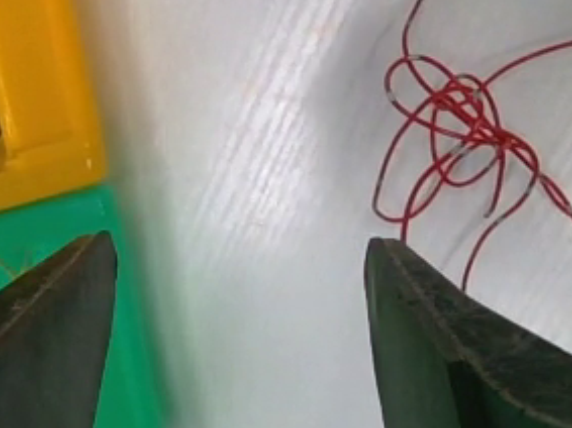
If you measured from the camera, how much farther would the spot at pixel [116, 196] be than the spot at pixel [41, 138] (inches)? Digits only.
1.8
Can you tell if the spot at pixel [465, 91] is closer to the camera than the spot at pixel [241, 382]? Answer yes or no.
Yes
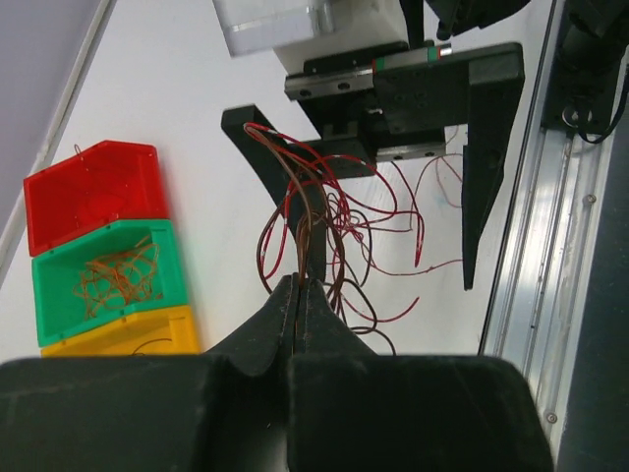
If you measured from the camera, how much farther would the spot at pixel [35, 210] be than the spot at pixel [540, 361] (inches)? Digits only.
4.6
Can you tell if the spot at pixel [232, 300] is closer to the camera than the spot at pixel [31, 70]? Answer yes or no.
Yes
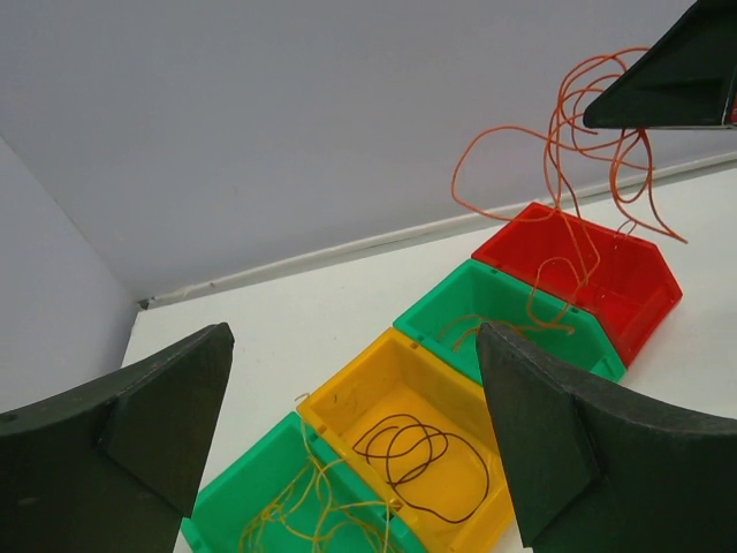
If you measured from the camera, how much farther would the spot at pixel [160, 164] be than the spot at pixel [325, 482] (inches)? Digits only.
6.5
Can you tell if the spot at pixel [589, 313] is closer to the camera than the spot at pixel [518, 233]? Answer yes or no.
Yes
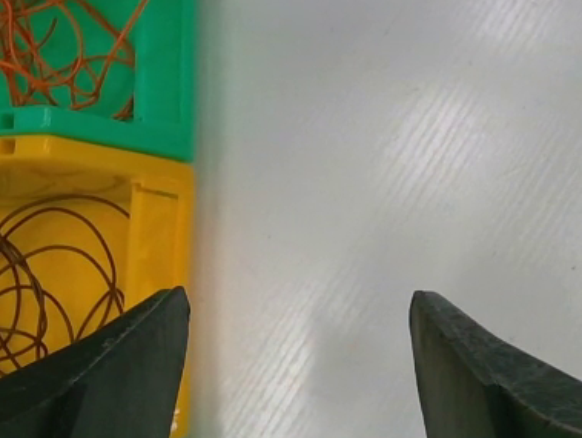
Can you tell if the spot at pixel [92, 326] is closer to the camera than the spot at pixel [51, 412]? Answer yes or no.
No
